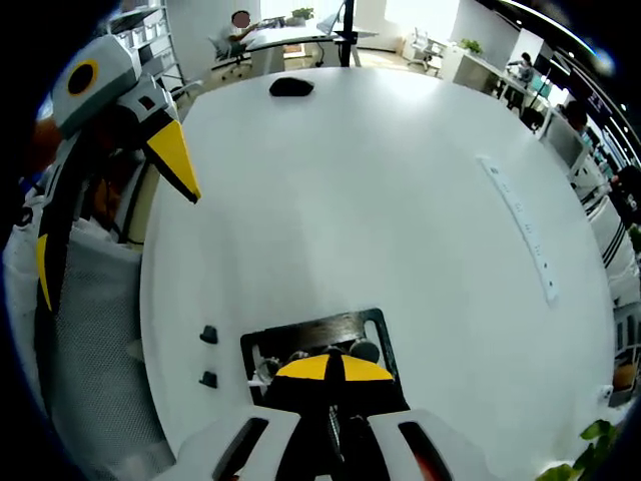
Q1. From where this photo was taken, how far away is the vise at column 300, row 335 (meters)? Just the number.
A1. 0.148

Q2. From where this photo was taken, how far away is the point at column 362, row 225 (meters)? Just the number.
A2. 0.235

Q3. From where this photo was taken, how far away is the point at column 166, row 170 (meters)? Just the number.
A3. 0.073

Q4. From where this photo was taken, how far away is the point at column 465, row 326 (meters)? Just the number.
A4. 0.193

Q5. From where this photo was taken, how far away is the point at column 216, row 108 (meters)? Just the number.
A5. 0.344

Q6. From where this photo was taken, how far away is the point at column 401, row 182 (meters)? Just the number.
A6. 0.263

